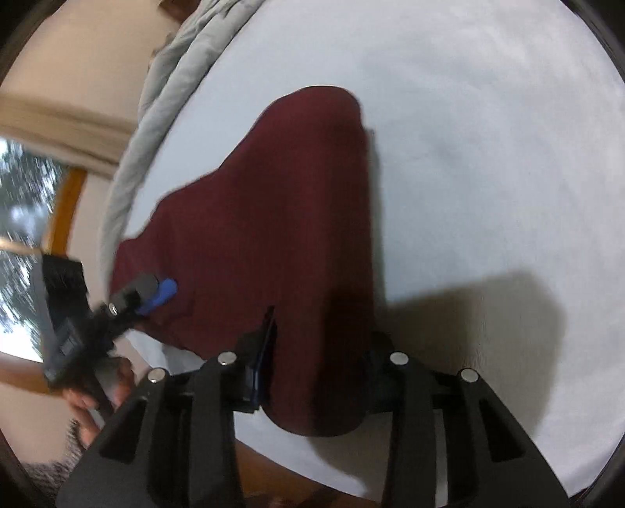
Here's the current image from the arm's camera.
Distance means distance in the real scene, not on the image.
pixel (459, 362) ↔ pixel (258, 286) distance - 0.11 metres
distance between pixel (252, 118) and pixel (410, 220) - 0.22 metres
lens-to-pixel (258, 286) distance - 0.14 metres
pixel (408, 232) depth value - 0.10 metres
